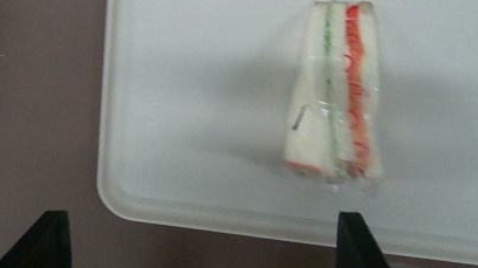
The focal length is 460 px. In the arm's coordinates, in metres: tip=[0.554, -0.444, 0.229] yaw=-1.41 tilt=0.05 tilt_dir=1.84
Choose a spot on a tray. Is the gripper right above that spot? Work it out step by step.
Tray: pixel (192, 43)
Where the gripper would land: (237, 88)
Error right in the picture ≈ -0.036 m
Error up in the picture ≈ 0.037 m
Picture right, in the arm's axes = (cos(yaw), sin(yaw)) = (cos(-1.41), sin(-1.41)) = (0.160, -0.987)
Picture up, in the arm's axes = (-sin(yaw), cos(yaw)) = (0.987, 0.160)
Move = error right × picture right + error up × picture up = -0.036 × (0.160, -0.987) + 0.037 × (0.987, 0.160) = (0.031, 0.041) m
Target = tip + move = (0.554, -0.444) + (0.031, 0.041) = (0.585, -0.403) m
Distance to move = √(0.031² + 0.041²) = 0.051 m
Lined up (within 0.02 m)? 0.051 ≥ 0.02, so no
